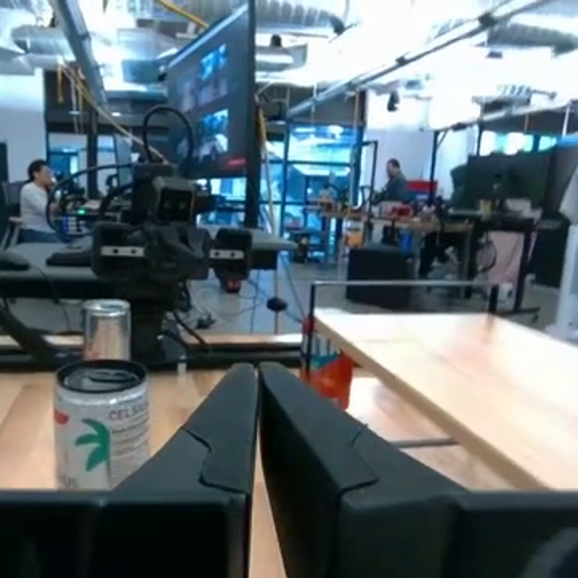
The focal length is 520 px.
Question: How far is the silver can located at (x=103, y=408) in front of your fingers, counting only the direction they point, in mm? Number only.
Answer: 151

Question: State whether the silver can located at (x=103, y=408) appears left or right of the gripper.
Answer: left

